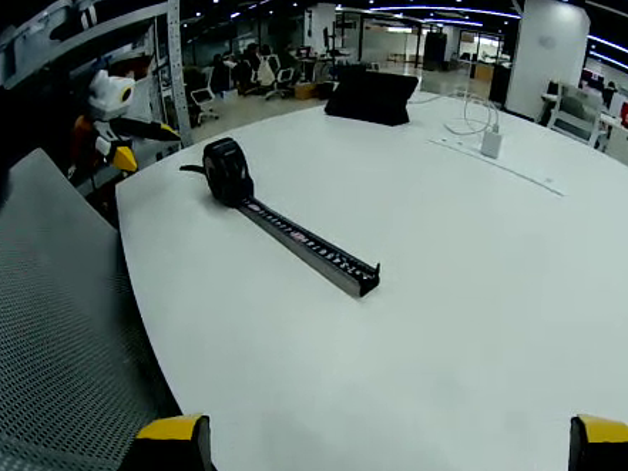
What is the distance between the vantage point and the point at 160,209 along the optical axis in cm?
44.8

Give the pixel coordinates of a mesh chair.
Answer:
(29, 345)

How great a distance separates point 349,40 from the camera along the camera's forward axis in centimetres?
509.3

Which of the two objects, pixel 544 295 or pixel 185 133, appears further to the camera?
pixel 185 133

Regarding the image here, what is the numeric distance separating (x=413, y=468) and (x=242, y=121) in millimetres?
4112

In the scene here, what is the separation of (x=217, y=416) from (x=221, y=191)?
0.958ft

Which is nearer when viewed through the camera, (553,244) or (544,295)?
(544,295)

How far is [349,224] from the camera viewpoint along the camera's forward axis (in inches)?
13.74

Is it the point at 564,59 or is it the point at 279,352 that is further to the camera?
the point at 564,59

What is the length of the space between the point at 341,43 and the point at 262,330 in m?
6.282

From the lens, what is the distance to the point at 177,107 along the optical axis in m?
1.047

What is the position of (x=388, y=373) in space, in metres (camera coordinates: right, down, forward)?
(0.050, 0.098, 0.194)

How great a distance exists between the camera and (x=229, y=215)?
0.394 meters

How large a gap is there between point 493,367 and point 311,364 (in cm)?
13.9

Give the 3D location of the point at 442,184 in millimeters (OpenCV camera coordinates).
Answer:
(186, -81, 419)

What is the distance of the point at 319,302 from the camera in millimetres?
257

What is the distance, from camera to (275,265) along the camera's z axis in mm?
304

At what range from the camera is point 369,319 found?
0.236 metres
